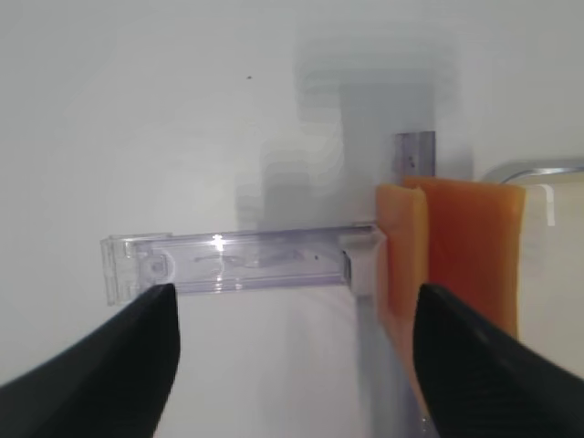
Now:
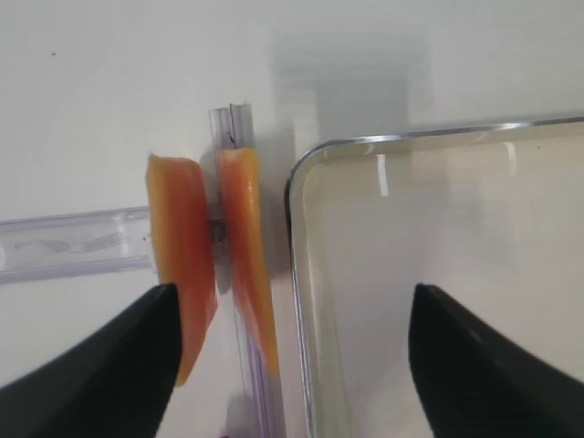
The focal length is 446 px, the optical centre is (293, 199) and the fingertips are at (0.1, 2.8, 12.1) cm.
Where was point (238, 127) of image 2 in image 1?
[421, 152]
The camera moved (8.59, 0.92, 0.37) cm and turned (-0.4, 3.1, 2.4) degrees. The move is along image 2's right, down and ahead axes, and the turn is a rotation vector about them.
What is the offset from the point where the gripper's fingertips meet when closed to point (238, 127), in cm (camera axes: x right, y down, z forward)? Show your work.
Match in image 1: (421, 152)
Lens distortion: small
With the camera's turn undone = (421, 152) rotated by (0.4, -3.1, -2.4) degrees = (393, 145)
Disparity in x = 393 − 238 = 155 px
Pixels from centre = 393 − 293 = 100 px
Depth = (focal length × move right − pixels from centre × move ahead) ÷ disparity = (446 × 8.59 − 100 × 0.37) ÷ 155 = (3831.14 − 37) ÷ 155 = 3794.14 ÷ 155 = 24.5 cm
Right of the camera = (x − centre x) × depth ÷ focal length = (238 − 293) × 24.5 ÷ 446 = -3.0 cm
Down from the camera = (y − centre y) × depth ÷ focal length = (127 − 199) × 24.5 ÷ 446 = -4.0 cm
Offset = (right, down, depth) − fingertips = (-3.0, -4.0, 24.5) − (0.1, 2.8, 12.1) = (-3.1, -6.8, 12.4) cm
Would the fingertips close on that exact spot? no
